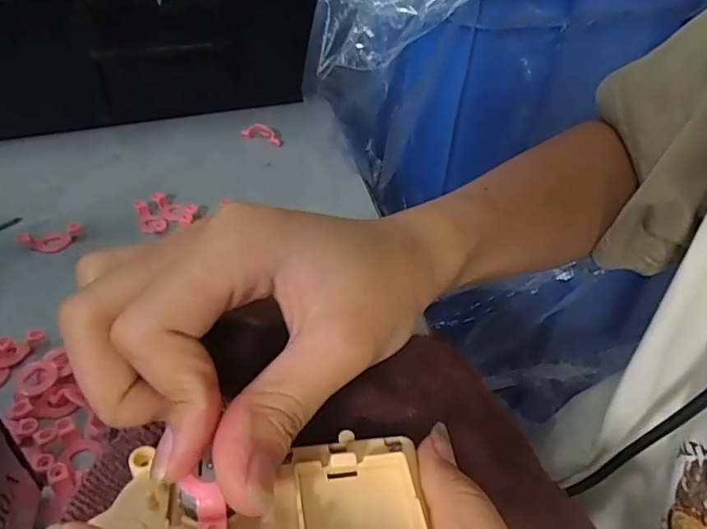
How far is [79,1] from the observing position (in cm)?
34.7

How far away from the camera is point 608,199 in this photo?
0.926 feet

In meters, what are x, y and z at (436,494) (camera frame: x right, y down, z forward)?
(0.022, 0.062, 0.144)

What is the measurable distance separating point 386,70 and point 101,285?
0.996 feet

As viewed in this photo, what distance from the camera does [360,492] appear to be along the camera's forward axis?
148mm

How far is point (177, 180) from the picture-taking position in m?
0.40

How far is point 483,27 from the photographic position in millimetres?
341

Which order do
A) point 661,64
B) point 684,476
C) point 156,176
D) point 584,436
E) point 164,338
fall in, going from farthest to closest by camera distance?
point 584,436
point 156,176
point 661,64
point 684,476
point 164,338

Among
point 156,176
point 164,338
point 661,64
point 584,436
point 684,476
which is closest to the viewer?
point 164,338

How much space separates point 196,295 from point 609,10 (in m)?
0.37

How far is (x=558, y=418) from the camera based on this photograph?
0.69 meters

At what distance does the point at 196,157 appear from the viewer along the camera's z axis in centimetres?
41.8

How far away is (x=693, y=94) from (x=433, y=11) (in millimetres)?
153

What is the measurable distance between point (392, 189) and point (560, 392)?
426mm

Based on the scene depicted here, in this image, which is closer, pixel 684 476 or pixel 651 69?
pixel 684 476

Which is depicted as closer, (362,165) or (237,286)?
(237,286)

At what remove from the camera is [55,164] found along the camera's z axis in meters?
0.40

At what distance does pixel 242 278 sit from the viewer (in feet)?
0.46

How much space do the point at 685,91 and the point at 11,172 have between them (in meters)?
0.43

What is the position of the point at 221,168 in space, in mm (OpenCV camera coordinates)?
(-101, -74, 411)

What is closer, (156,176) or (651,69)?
(651,69)

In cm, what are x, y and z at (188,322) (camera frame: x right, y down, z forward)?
(-4.1, 1.4, 13.3)

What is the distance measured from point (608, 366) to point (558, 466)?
0.14 m
